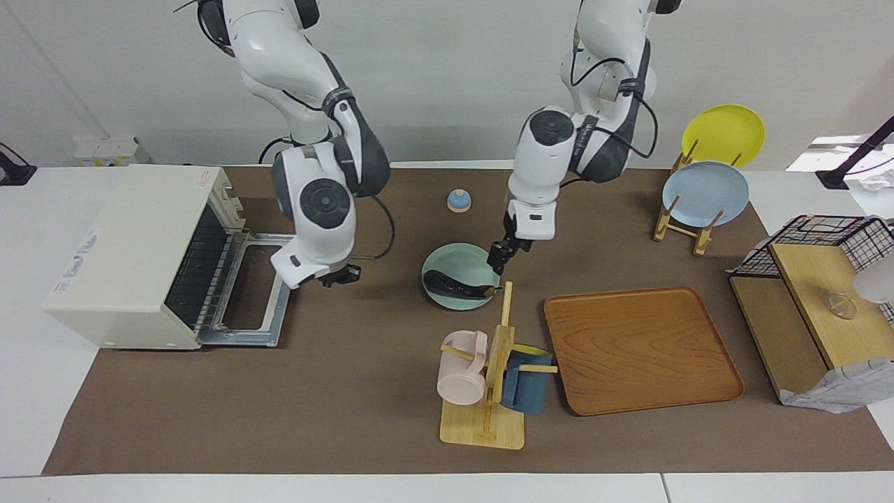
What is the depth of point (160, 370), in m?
0.886
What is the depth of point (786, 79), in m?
1.760
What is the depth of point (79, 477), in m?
0.770
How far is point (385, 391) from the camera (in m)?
0.872
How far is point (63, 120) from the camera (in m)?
1.759
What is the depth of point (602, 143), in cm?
69.7
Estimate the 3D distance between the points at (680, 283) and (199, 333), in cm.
108.8
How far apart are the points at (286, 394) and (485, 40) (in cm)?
135.6
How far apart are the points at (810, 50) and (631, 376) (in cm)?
165.0
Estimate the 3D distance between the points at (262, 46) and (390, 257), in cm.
54.2
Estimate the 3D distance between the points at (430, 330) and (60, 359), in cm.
77.2
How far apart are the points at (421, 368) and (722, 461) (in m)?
0.597
